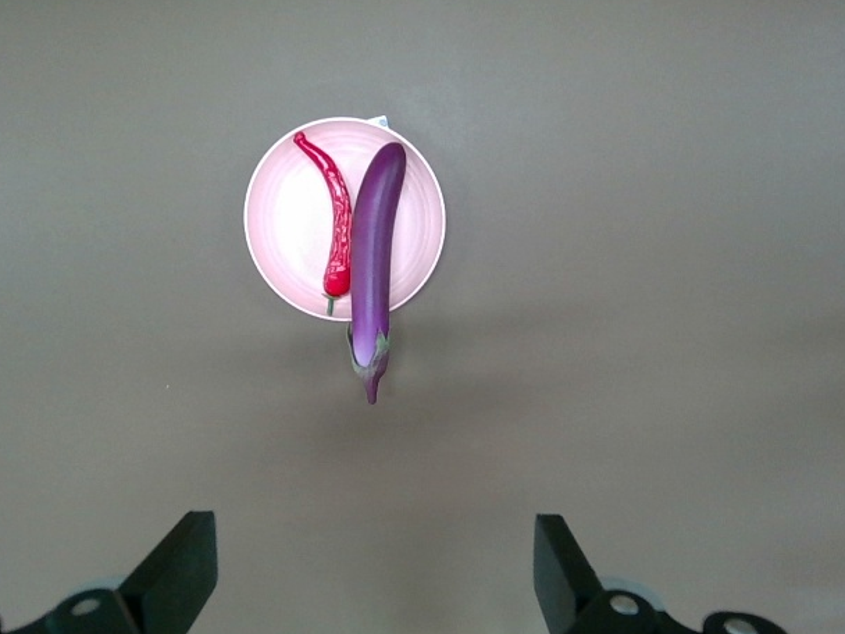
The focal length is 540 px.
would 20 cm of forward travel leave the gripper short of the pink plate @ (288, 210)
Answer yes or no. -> yes
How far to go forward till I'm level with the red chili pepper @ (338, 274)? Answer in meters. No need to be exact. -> 0.38
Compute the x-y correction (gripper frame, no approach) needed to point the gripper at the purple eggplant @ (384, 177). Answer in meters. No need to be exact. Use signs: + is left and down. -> [0.02, -0.17]
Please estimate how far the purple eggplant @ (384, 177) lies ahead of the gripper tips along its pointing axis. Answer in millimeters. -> 351
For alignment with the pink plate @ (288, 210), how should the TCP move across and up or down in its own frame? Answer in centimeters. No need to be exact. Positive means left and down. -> [11, -14]
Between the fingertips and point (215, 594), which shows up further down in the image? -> point (215, 594)
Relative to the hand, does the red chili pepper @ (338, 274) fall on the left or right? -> left
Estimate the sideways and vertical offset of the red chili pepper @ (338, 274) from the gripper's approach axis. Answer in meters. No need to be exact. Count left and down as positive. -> [0.06, -0.08]
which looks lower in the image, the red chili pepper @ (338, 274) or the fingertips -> the fingertips
